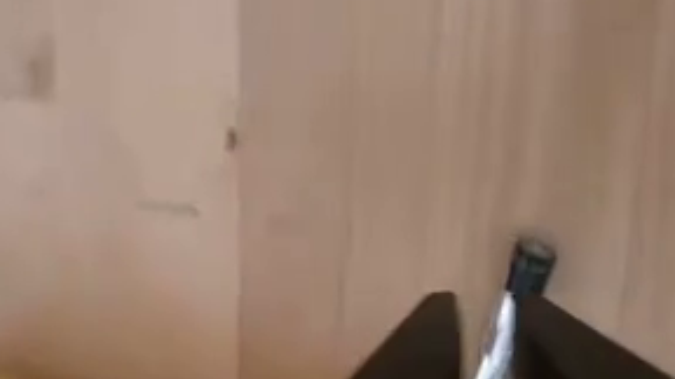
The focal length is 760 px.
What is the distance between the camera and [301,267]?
18.4 centimetres

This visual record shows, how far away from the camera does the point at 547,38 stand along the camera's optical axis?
15.9cm

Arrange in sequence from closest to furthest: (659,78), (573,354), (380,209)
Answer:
(573,354), (659,78), (380,209)

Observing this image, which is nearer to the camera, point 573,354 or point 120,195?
point 573,354

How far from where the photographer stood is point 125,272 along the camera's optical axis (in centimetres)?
19.5

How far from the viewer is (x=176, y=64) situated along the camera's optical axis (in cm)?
18.0

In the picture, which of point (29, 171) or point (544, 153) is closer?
point (544, 153)

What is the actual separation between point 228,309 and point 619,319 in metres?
0.09

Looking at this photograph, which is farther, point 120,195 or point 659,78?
point 120,195

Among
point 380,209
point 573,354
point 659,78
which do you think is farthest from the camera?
point 380,209

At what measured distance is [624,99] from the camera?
158 mm

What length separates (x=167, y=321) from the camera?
0.20 meters

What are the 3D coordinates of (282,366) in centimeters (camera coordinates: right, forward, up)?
(-1.3, 19.1, -4.4)

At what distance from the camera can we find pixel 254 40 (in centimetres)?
17.4

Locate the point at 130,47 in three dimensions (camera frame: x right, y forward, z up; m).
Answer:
(-0.047, 0.182, 0.033)

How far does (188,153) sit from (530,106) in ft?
0.26

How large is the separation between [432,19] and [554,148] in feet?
0.13

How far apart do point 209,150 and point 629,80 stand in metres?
0.10

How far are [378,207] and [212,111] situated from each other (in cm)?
4.4

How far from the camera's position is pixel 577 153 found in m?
0.16

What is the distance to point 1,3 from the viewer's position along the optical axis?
0.19 m

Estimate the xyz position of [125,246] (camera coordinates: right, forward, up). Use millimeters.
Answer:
(-51, 194, -14)
